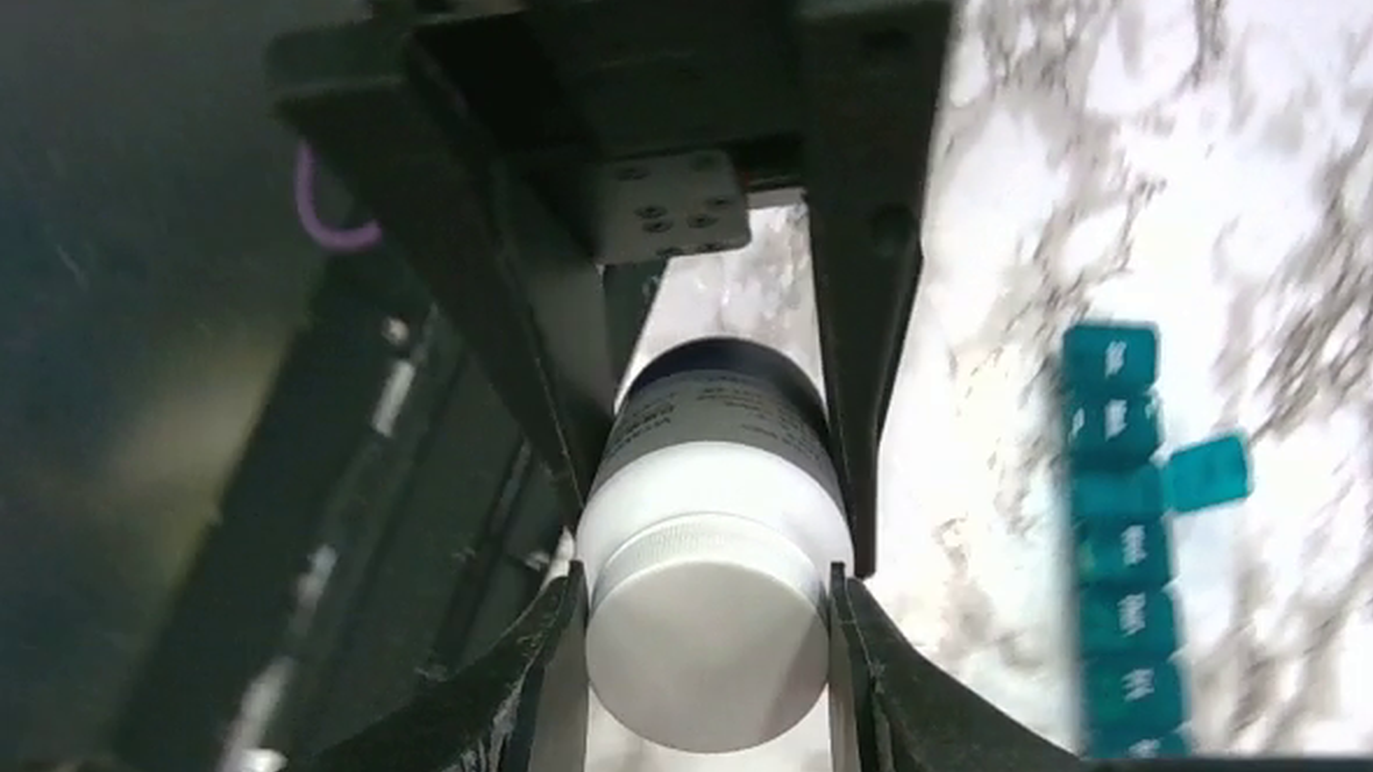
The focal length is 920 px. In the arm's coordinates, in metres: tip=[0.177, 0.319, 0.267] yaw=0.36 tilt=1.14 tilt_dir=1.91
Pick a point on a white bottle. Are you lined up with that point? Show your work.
White bottle: at (710, 538)
Where the gripper would land if it went straight down: (713, 604)
Offset right in the image ≈ 0.000 m
Offset up in the image ≈ 0.008 m
Image right, in the arm's axes = (cos(yaw), sin(yaw)) = (cos(0.36), sin(0.36)) = (0.936, 0.352)
Image up, in the arm's axes = (-sin(yaw), cos(yaw)) = (-0.352, 0.936)
Move = offset right · image right + offset up · image up = 0.000 · (0.936, 0.352) + 0.008 · (-0.352, 0.936) = (-0.003, 0.007) m
Target = tip + move = (0.177, 0.319) + (-0.003, 0.007) = (0.174, 0.326) m
Distance to move = √((-0.003)² + 0.007²) = 0.008 m
Lined up (within 0.02 m)? 0.008 < 0.02, so yes
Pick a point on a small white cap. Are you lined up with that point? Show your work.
Small white cap: at (706, 642)
Where the gripper would land if it went straight down: (713, 604)
Offset right in the image ≈ -0.001 m
Offset up in the image ≈ -0.007 m
Image right, in the arm's axes = (cos(yaw), sin(yaw)) = (cos(0.36), sin(0.36)) = (0.936, 0.352)
Image up, in the arm's axes = (-sin(yaw), cos(yaw)) = (-0.352, 0.936)
Move = offset right · image right + offset up · image up = -0.001 · (0.936, 0.352) + (-0.007) · (-0.352, 0.936) = (0.002, -0.007) m
Target = tip + move = (0.177, 0.319) + (0.002, -0.007) = (0.179, 0.312) m
Distance to move = √(0.002² + (-0.007)²) = 0.007 m
Lined up (within 0.02 m)? 0.007 < 0.02, so yes
